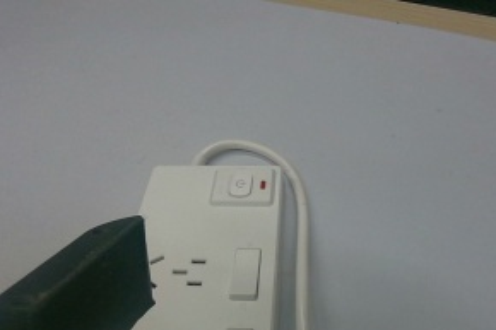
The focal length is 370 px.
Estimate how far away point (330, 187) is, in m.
0.26
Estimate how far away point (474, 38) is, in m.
0.37
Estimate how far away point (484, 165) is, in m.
0.27
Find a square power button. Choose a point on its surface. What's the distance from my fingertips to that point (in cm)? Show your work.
Where the fingertips would meet: at (323, 226), depth ≈ 11.2 cm
Square power button: at (242, 183), depth ≈ 22.9 cm
Forward = object depth - fingertip depth = 22.9 - 11.2 = 11.7 cm
Right of the fingertips ≈ -4.0 cm
Down from the fingertips ≈ -1.9 cm
Total distance = √(forward² + right² + down²) = √(11.7² + (-4.0)² + (-1.9)²) = 12.5 cm
